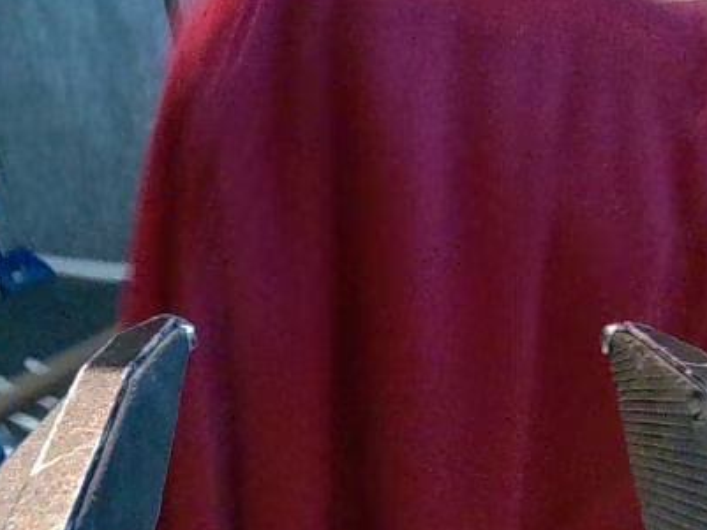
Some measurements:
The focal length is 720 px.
How do pixel column 74, row 448 and pixel column 170, row 423 compare, which is closer to the camera?
A) pixel column 74, row 448
B) pixel column 170, row 423
A
How far into the scene is pixel column 25, row 520, counting from the camera?
A) 0.067 metres
B) 0.148 metres
A
depth of pixel column 119, row 478
A) 0.316 metres
B) 0.076 metres
C) 0.155 metres
B
pixel column 143, row 441 further than 0.04 metres from cam
A) Yes
B) No
A
How far apart, point to point, are pixel column 170, row 423 and pixel column 25, row 520?
A) 0.014 metres
B) 0.030 metres
B
